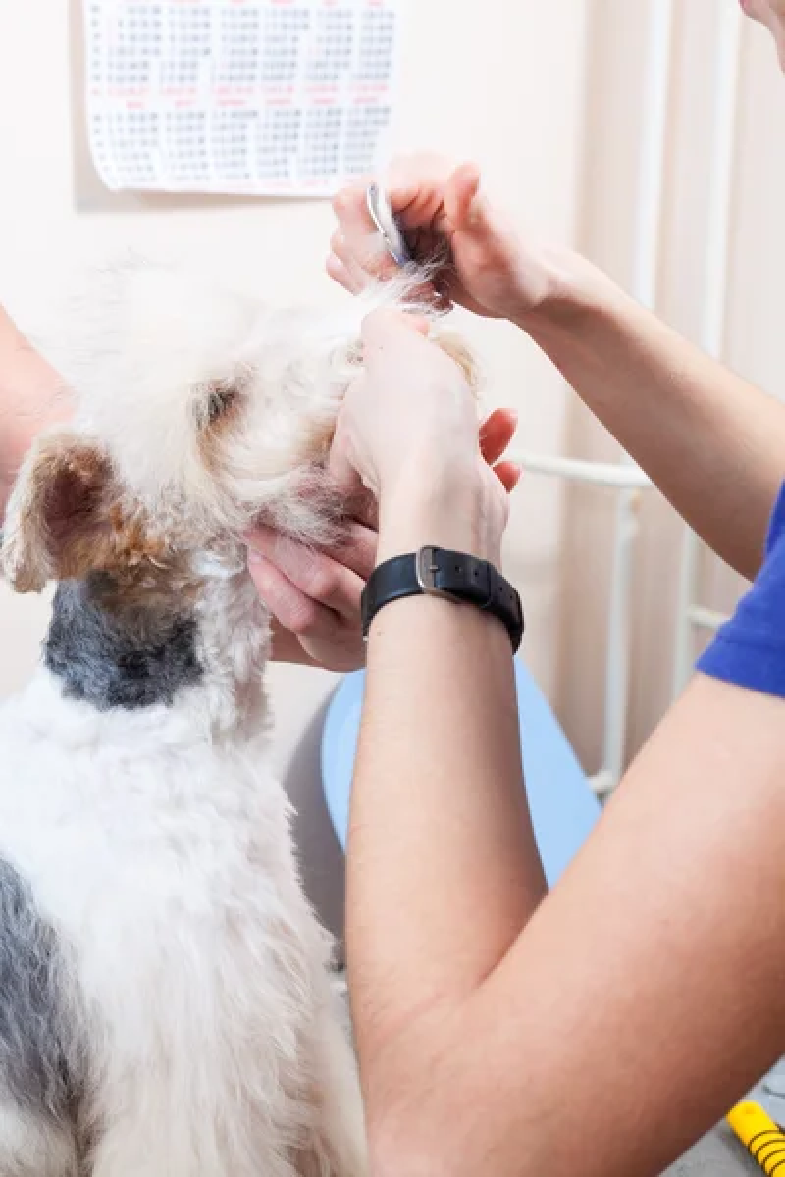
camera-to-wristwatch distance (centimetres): 76
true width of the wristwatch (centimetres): 2
